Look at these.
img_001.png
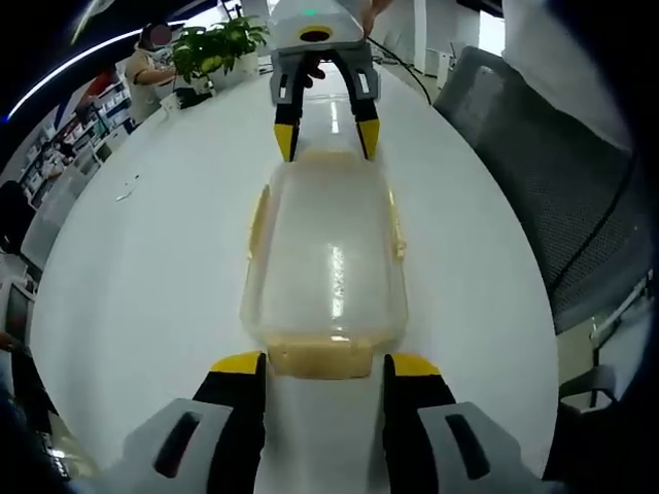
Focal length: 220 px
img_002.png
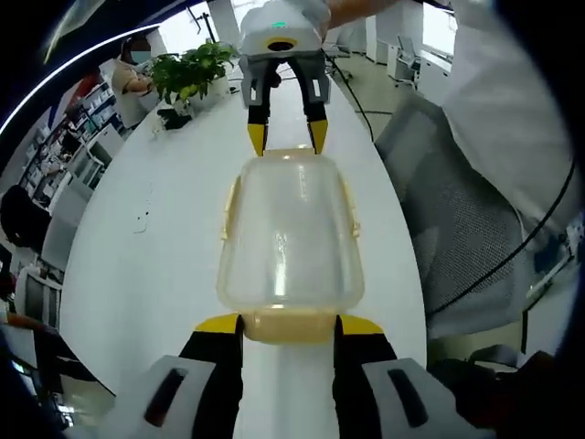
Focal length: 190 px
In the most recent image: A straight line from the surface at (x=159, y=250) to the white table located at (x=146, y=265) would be 2.0 inches long.
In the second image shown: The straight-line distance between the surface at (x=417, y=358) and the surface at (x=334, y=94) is 30.7 inches.
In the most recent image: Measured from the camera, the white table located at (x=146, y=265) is 13.1 inches away.
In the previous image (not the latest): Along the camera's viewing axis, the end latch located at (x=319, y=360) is 4.5 inches out.
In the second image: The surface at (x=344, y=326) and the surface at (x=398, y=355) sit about 8.8 inches from each other.
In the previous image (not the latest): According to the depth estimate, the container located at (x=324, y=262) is 6.4 inches from the camera.
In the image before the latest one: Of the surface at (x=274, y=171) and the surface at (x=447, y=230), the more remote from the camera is the surface at (x=274, y=171).
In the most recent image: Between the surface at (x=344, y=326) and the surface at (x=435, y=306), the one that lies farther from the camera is the surface at (x=435, y=306).
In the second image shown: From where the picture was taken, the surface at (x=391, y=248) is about 11.3 inches away.
